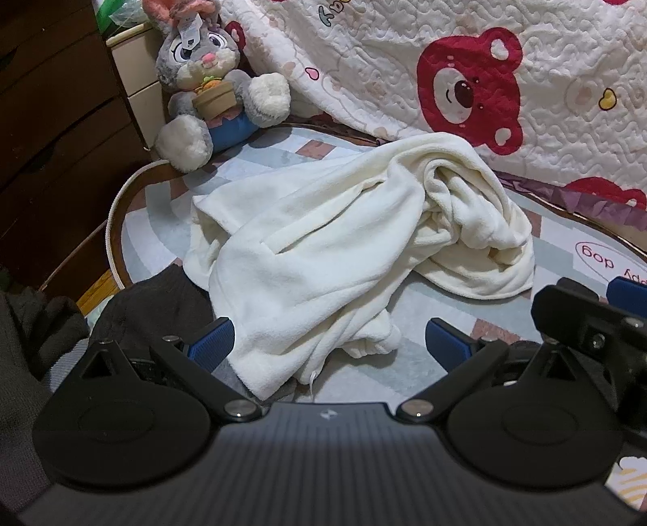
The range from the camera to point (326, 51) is 559mm.
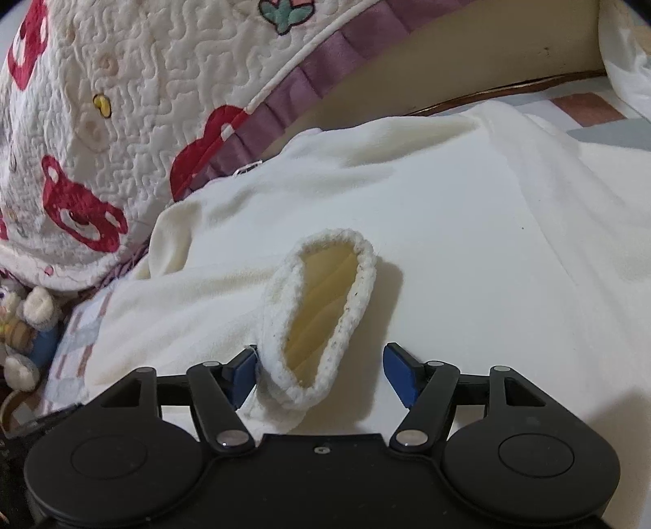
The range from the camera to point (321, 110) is 308mm.
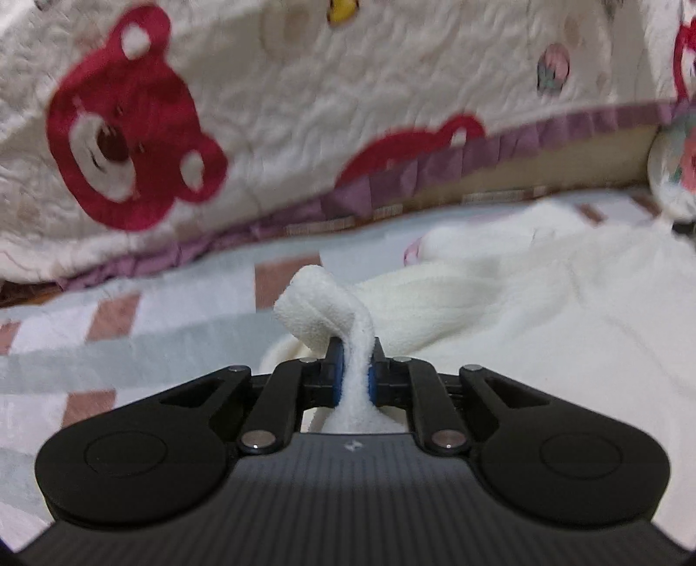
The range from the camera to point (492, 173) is 395mm.
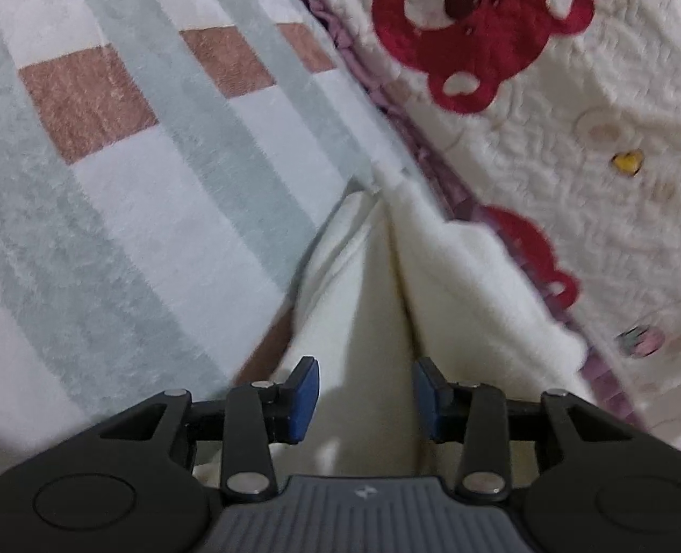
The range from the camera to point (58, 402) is 120mm.
